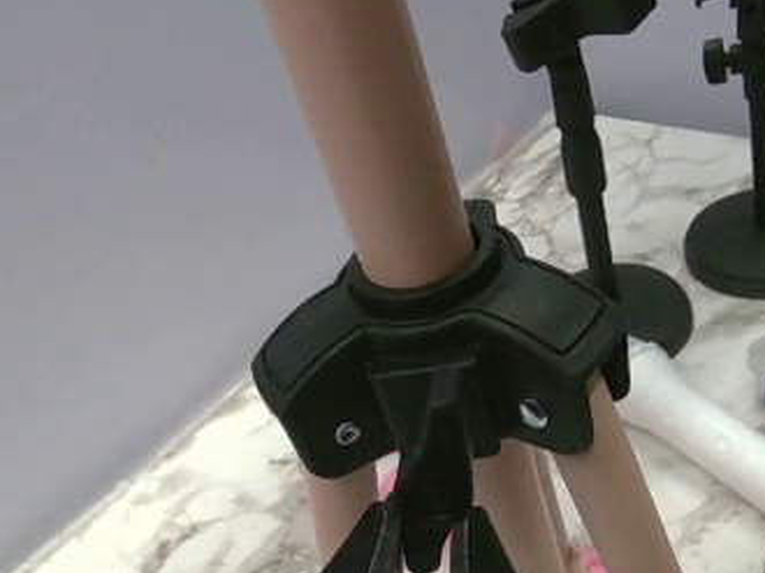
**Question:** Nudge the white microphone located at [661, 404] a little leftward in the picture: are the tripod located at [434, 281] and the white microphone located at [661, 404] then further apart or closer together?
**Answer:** closer together

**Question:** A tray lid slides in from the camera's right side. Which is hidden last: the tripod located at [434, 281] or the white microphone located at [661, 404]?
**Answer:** the tripod

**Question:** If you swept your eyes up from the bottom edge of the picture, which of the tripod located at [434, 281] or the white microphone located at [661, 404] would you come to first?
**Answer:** the white microphone

